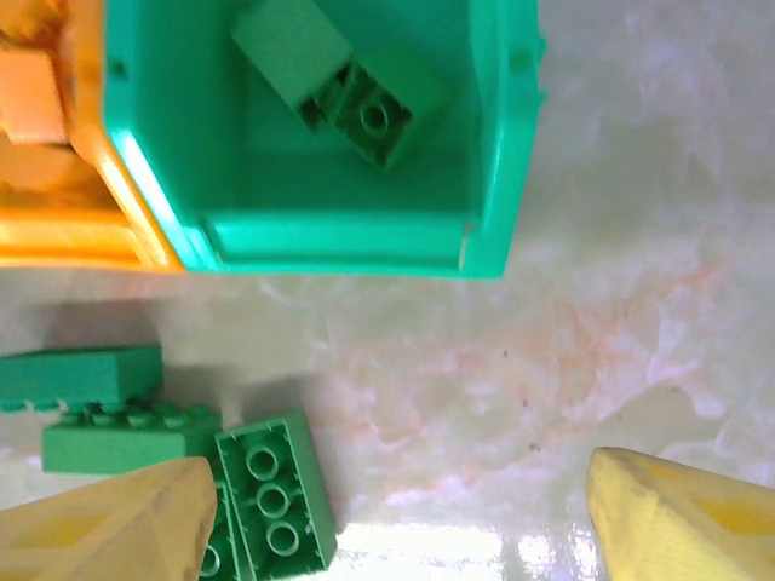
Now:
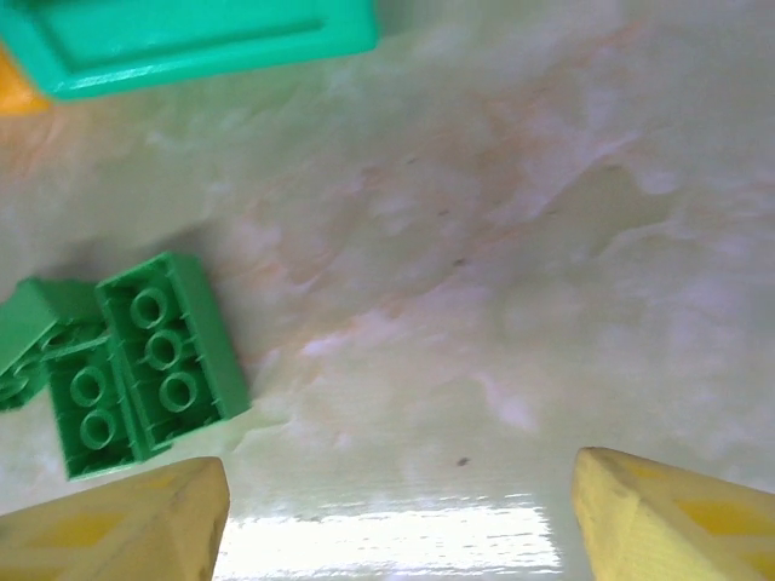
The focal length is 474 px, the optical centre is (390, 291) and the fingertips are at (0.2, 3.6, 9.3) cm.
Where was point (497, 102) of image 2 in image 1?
[584, 314]
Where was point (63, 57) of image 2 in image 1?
[217, 250]
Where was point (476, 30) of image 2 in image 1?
[575, 250]
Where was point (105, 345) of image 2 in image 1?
[222, 489]
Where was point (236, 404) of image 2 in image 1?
[328, 545]
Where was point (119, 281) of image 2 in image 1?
[238, 436]
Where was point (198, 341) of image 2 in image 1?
[303, 496]
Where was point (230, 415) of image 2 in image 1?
[327, 562]
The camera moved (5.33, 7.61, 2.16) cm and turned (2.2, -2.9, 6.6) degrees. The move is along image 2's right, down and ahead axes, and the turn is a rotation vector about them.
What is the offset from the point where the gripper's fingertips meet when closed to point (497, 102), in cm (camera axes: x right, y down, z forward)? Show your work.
Same point in image 1: (584, 314)
Lens distortion: small
Without the rotation = (584, 314) rotated by (-2.2, 2.9, -6.6) degrees = (615, 309)
Disparity in y = 309 - 102 = 207 px
Pixels from centre = 309 - 291 = 18 px
Depth = (focal length · move down - pixels from centre · move ahead) / disparity = (474 · 7.61 - 18 · 2.16) / 207 = (3607.14 - 38.88) / 207 = 3568.26 / 207 = 17.2 cm
Right of the camera = (x - centre x) · depth / focal length = (497 - 390) · 17.2 / 474 = 3.9 cm
Down from the camera = (y - centre y) · depth / focal length = (102 - 291) · 17.2 / 474 = -6.9 cm
From the fingertips = (right, down, depth) - fingertips = (3.9, -6.9, 17.2) - (0.2, 3.6, 9.3) = (3.7, -10.5, 7.9) cm
Is that point where the fingertips would close? no
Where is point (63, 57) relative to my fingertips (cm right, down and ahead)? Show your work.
Same point in image 1: (217, 250)
Lens distortion: small
Without the rotation = (217, 250) rotated by (-2.2, 2.9, -6.6) degrees = (242, 287)
Disparity in y = 287 - 57 = 230 px
Pixels from centre = 287 - 291 = -4 px
Depth = (focal length · move down - pixels from centre · move ahead) / disparity = (474 · 7.61 - (-4) · 2.16) / 230 = (3607.14 - (-8.64)) / 230 = 3615.78 / 230 = 15.7 cm
Right of the camera ≈ -11.0 cm
Down from the camera ≈ -7.9 cm
From the fingertips = (right, down, depth) - fingertips = (-11.0, -7.9, 15.7) - (0.2, 3.6, 9.3) = (-11.2, -11.5, 6.4) cm
Is that point where the fingertips would close? no
